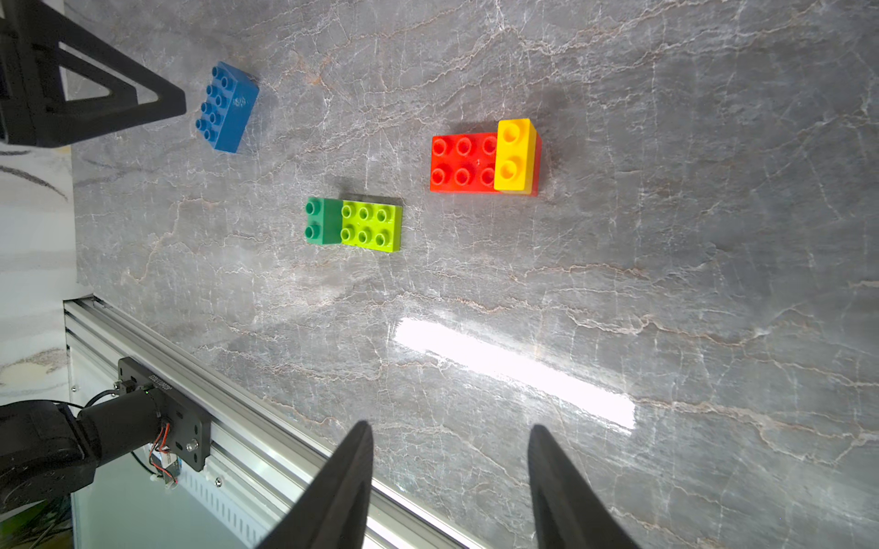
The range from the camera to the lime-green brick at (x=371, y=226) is 22.7 cm.
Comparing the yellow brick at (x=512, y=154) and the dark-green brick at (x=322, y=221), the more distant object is the dark-green brick.
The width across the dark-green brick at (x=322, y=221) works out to 2.5 cm.
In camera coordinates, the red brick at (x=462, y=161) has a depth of 18.4 cm.
